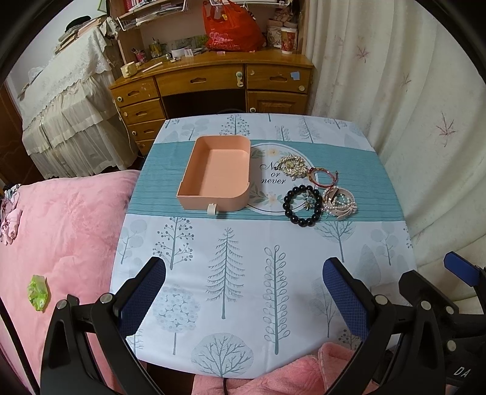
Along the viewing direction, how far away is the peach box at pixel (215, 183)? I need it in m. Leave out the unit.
0.402
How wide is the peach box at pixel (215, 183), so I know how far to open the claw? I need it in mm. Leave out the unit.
140
